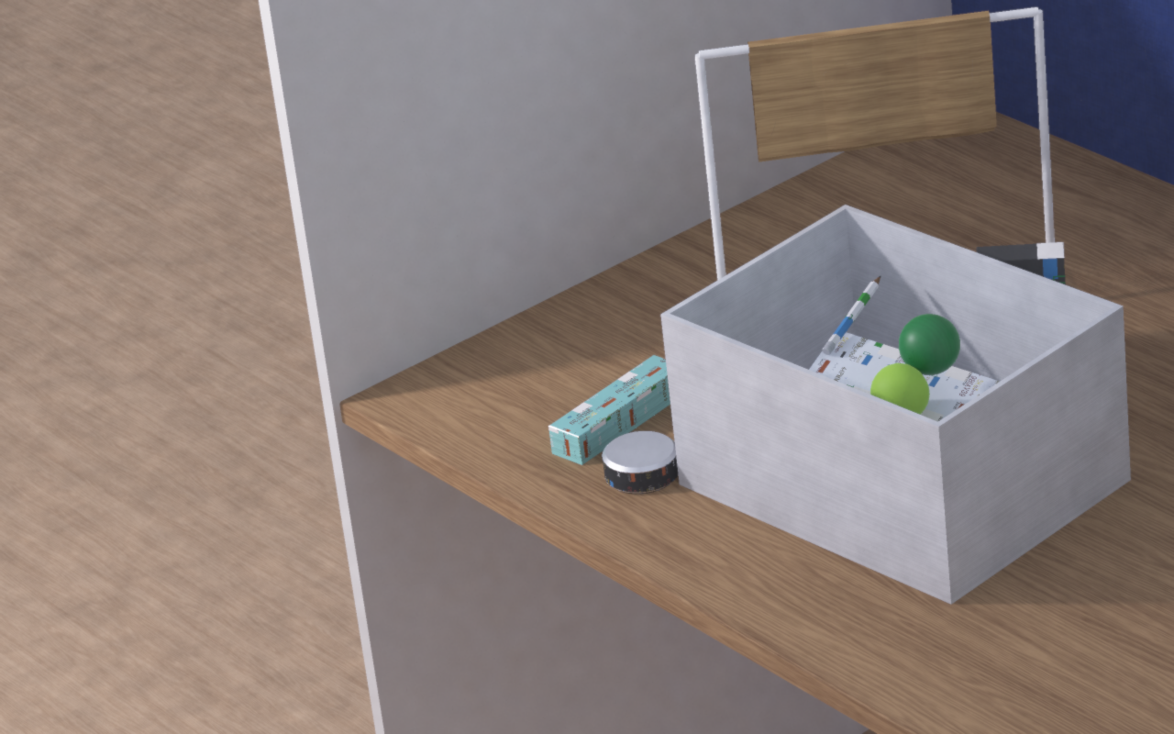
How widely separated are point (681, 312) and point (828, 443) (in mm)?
245

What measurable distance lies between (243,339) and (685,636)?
1.636 metres

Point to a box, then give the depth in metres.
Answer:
[612, 412], 4.646 metres

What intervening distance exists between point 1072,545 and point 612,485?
1.738ft

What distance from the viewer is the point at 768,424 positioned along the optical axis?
173.46 inches

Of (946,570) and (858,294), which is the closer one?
(946,570)

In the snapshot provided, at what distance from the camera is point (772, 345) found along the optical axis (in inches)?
181.23

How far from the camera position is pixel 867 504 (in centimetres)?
434.1

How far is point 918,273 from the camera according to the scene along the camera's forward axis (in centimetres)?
458.0

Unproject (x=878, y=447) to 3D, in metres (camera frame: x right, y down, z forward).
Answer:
(0.305, 0.084, 4.286)

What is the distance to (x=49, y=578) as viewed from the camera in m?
6.191

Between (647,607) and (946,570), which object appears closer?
(946,570)

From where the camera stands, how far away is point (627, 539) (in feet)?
14.717

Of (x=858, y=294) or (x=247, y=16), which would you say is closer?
(x=858, y=294)

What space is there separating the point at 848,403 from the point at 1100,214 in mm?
827

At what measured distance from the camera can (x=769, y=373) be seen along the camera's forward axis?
4.366m

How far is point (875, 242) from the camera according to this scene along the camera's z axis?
4611 millimetres

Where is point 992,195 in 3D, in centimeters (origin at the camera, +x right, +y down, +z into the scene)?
(50.3, -21.2, 507.2)

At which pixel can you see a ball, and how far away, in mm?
(929, 344), 4392 mm
